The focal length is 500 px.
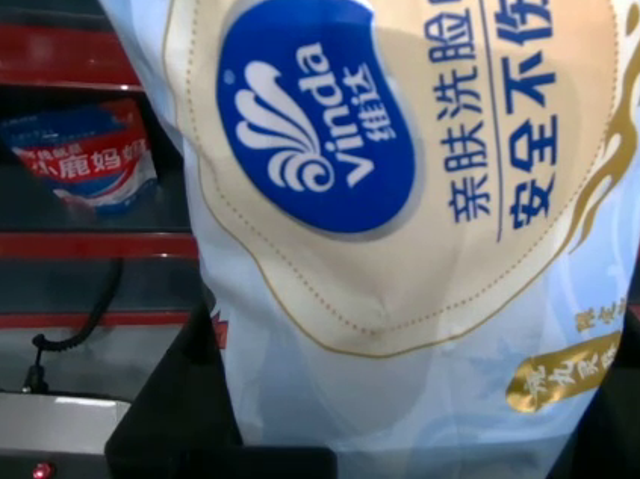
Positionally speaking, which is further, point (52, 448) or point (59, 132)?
point (52, 448)

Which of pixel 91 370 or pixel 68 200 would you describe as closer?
pixel 68 200

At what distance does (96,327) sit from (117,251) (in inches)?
15.87

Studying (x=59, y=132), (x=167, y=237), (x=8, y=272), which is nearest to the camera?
(x=59, y=132)

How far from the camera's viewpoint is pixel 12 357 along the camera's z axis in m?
1.070

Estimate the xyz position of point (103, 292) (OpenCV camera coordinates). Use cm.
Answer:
(-44.7, 11.0, 106.6)

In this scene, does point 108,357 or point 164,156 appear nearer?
point 164,156

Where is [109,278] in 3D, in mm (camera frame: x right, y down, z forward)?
(-438, 82, 1074)

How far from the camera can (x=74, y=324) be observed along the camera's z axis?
41.90 inches

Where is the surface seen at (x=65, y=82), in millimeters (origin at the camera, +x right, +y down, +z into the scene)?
(-168, -105, 339)

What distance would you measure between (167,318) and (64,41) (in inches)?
32.72

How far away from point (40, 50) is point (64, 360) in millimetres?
907

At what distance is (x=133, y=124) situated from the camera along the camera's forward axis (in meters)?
0.605

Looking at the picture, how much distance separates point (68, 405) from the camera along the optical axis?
92.4 cm

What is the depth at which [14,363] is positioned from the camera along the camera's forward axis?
1.067 m

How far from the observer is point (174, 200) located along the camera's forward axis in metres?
0.732

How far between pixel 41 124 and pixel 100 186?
11.6 centimetres

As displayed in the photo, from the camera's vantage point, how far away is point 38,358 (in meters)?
1.023

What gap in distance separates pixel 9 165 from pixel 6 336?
20.39 inches

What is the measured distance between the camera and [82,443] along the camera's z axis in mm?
886

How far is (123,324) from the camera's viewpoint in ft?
3.573

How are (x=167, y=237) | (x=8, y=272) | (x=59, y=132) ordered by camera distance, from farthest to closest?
1. (x=8, y=272)
2. (x=167, y=237)
3. (x=59, y=132)

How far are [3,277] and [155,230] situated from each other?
54.3 cm
